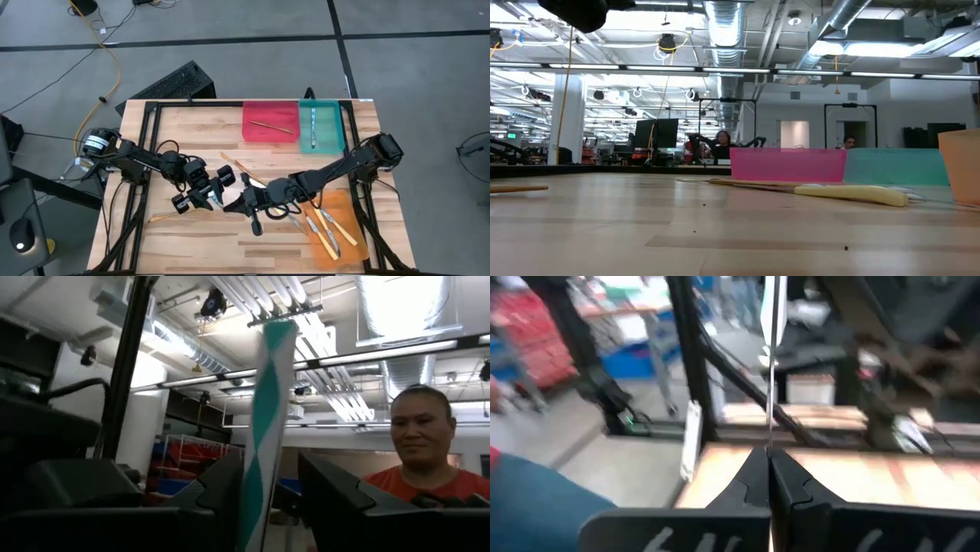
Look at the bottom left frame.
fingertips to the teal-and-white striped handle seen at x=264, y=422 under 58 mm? yes
